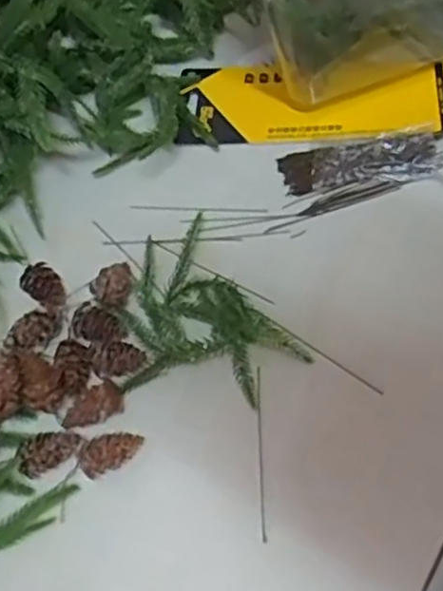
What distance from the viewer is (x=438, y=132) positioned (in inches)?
19.64

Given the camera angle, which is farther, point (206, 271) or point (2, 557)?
point (206, 271)

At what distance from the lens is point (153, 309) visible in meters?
0.45

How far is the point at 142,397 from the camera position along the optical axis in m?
0.46

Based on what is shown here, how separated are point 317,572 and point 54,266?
265 mm

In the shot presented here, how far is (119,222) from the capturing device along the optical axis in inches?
20.54

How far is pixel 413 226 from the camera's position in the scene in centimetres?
47.3

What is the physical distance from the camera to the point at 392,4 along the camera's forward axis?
47.1 centimetres

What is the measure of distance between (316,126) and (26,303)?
0.800ft

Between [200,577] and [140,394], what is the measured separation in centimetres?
11.0

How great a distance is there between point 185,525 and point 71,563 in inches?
2.56

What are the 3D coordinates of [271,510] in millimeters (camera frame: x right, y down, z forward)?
(29, 120, 417)

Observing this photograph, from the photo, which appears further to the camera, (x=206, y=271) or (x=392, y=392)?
(x=206, y=271)

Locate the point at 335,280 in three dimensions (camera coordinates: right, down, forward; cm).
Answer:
(7.6, -1.0, 47.1)

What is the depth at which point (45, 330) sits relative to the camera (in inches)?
18.52

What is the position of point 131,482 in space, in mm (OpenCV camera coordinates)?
(-51, 107, 435)

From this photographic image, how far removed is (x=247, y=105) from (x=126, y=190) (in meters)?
0.11

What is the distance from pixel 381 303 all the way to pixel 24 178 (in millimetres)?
289

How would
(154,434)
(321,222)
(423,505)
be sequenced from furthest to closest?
(321,222) → (154,434) → (423,505)

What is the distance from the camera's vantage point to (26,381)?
0.44 m

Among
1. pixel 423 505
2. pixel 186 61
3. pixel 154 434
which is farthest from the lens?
pixel 186 61

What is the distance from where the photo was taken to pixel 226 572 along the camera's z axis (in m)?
0.41

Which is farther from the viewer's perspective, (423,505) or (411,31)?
(411,31)
